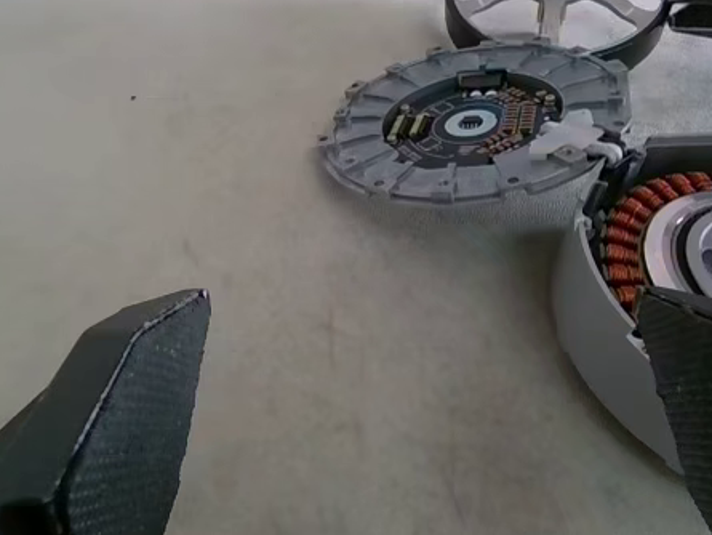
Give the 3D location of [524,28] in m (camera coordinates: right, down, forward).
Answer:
(0.060, -0.086, 0.223)

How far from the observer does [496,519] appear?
0.120m

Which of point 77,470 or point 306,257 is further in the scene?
point 306,257

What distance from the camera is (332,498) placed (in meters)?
0.126

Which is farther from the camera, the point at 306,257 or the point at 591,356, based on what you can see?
the point at 306,257

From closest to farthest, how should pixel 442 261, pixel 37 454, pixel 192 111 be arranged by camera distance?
1. pixel 37 454
2. pixel 442 261
3. pixel 192 111

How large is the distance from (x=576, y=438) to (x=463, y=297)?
42 mm

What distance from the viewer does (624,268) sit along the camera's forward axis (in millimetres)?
125

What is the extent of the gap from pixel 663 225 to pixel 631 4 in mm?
104

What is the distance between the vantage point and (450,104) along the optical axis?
0.182 metres

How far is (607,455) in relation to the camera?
12.4 centimetres

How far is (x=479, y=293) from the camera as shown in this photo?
0.503 feet

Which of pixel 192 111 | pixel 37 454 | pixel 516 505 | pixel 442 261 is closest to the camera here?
pixel 37 454

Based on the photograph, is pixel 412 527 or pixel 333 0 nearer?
pixel 412 527

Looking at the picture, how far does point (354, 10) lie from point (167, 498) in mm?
208

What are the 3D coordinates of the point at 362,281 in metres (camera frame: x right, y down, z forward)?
(0.002, 0.003, 0.159)

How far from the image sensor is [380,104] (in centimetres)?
18.4

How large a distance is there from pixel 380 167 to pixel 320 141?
0.089ft

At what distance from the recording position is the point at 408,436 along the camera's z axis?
0.134 m

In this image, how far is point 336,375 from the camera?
14.4cm

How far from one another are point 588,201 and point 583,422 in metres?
0.047

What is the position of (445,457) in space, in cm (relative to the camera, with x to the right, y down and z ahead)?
(1.8, 3.9, 12.9)
